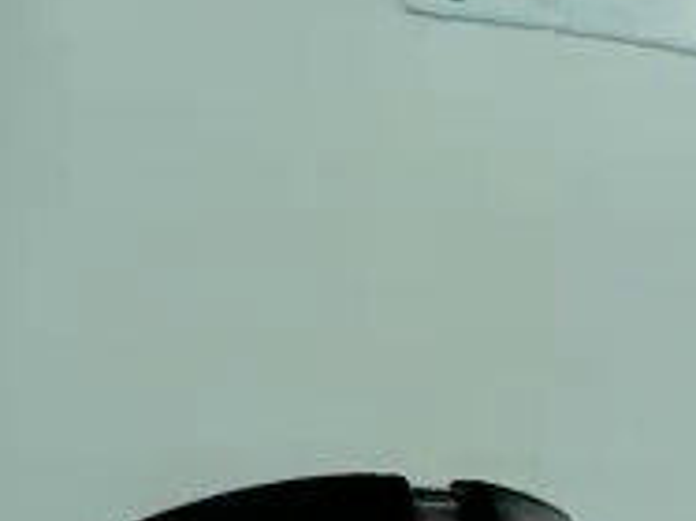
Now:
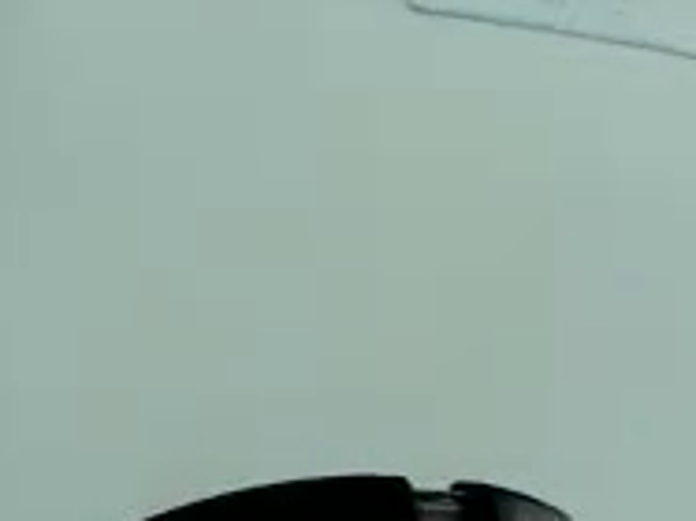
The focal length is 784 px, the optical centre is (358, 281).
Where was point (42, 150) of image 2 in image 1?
[44, 158]
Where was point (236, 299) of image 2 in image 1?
[236, 302]
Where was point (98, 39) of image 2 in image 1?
[99, 47]
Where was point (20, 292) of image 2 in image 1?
[22, 298]
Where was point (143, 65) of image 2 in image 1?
[143, 72]
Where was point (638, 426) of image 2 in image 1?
[641, 422]
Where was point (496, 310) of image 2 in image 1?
[497, 309]
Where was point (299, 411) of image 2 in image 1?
[300, 412]
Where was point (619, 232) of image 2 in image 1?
[621, 230]
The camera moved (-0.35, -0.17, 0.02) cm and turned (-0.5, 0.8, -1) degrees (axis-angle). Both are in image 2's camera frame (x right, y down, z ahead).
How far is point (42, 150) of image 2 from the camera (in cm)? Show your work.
Same point in image 1: (44, 158)
Lens distortion: too large to triangulate
Depth ≈ 27.1 cm
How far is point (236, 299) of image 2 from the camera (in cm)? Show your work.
Same point in image 1: (236, 302)
Lens distortion: small
Corrected for the turn = (236, 302) rotated by (0.5, -0.8, 1) degrees = (224, 293)
Parallax in x = 224 - 236 = -12 px
Pixels from centre = 224 - 358 = -134 px
Depth = (focal length * move right - pixels from centre * move ahead) / parallax = (784 * (-0.35) - (-134) * 0.02) / (-12) = (-274.4 - (-2.68)) / (-12) = -271.72 / (-12) = 22.6 cm
